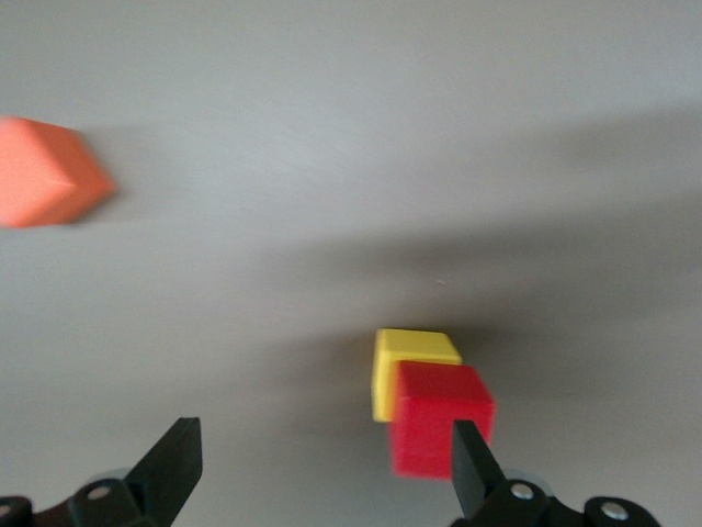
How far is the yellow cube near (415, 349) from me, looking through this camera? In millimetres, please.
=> 259 millimetres
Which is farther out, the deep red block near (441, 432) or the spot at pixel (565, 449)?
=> the spot at pixel (565, 449)
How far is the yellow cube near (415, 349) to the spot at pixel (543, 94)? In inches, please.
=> 7.3 inches
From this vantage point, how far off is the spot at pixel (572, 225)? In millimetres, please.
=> 293 millimetres
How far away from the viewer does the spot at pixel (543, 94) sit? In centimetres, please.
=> 27.6 centimetres
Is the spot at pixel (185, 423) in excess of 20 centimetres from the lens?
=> no
